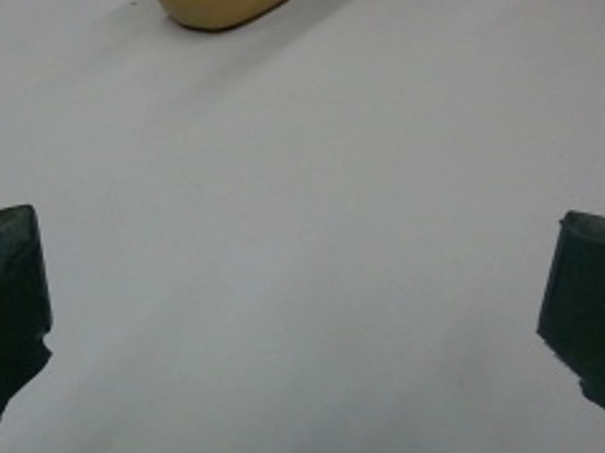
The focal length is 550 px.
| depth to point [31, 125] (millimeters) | 251 |
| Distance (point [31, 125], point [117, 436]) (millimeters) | 174 |
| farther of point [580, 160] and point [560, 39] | point [560, 39] |
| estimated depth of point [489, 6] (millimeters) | 273 |
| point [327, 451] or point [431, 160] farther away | point [431, 160] |
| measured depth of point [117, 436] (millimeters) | 136 |
